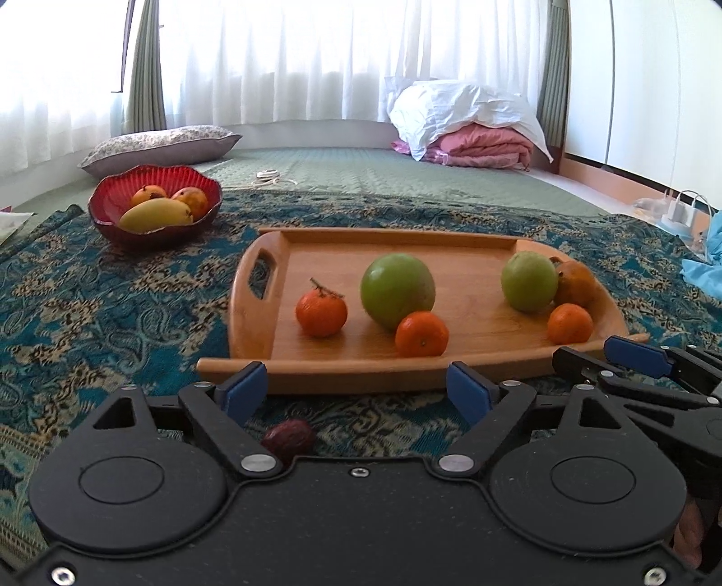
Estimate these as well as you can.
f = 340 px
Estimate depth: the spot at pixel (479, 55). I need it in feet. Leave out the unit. 4.7
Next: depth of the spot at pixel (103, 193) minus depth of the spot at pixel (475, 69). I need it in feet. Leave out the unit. -3.5
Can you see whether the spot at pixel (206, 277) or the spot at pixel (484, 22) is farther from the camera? spot at pixel (484, 22)
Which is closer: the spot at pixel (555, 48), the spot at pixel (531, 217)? spot at pixel (531, 217)
